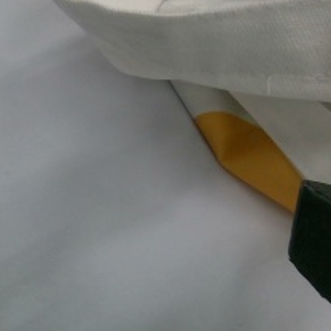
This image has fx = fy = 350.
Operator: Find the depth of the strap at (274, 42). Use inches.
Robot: 4.2 inches.
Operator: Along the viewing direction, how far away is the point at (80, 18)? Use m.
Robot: 0.119 metres.
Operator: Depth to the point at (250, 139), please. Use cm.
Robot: 18.2 centimetres.
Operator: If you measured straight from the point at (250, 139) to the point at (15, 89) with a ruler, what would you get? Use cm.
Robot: 12.1 centimetres.
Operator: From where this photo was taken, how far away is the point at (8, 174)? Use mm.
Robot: 147 millimetres.
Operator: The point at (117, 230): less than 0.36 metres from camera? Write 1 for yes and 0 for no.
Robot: 1
